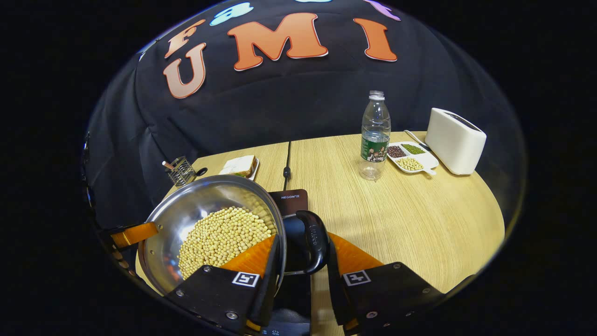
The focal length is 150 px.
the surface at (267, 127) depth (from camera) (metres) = 0.577
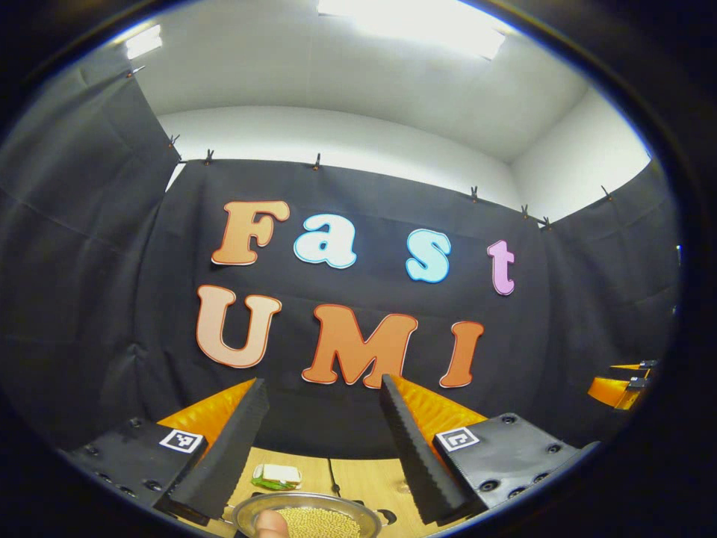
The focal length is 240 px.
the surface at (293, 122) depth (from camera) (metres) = 1.677
